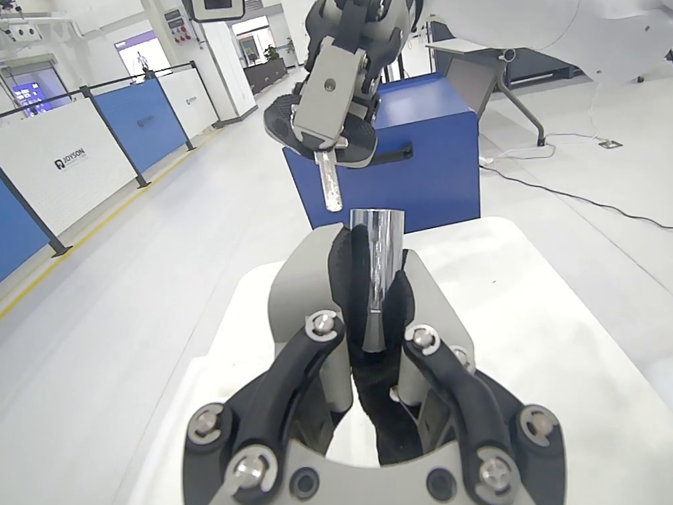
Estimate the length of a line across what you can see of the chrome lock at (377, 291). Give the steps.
Actual size ≈ 5.0 cm
Edges: (377, 209), (377, 352)
Apparent size = 352 − 209 = 143 px
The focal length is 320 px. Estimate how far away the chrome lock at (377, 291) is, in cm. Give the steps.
Distance = focal length × actual size ÷ apparent size = 320 × 5.0 ÷ 143 = 11.2 cm
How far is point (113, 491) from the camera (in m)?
0.946
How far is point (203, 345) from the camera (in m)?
1.413
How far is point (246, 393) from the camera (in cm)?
7.7
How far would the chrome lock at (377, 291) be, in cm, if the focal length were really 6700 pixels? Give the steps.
Distance = focal length × actual size ÷ apparent size = 6700 × 5.0 ÷ 143 = 234.3 cm
